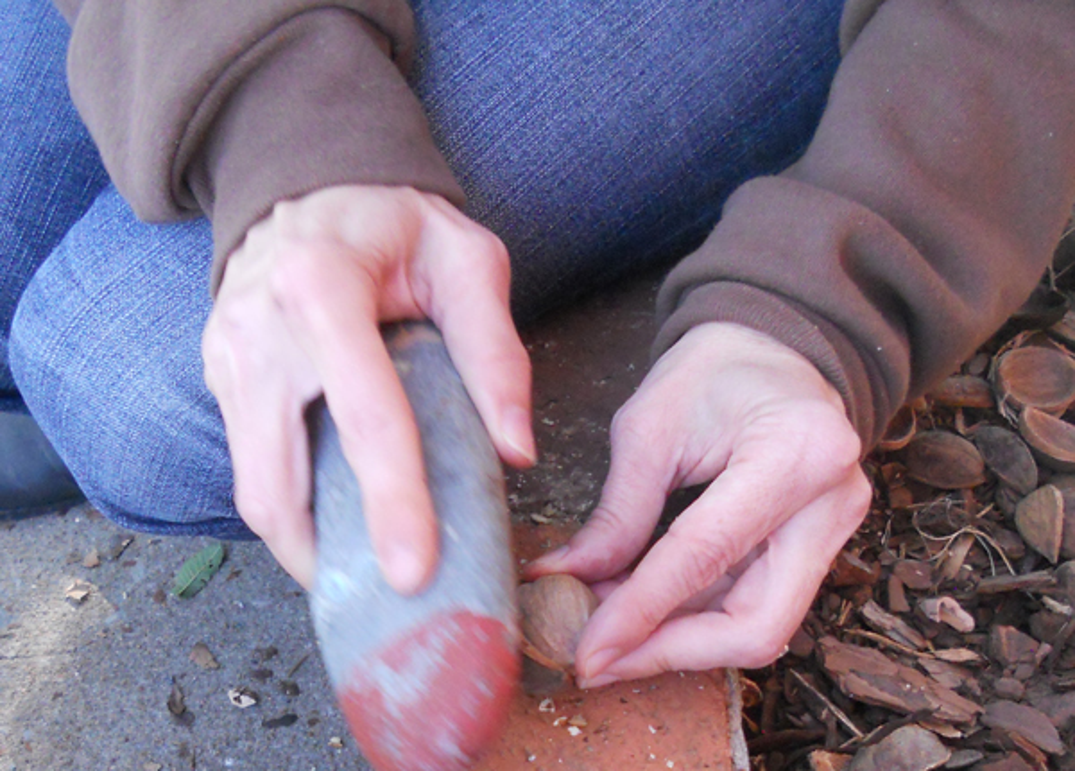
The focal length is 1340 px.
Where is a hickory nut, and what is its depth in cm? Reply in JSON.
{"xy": [554, 619], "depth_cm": 39.8}
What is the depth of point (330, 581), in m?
0.354
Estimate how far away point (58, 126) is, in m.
0.496
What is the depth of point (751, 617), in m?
0.381
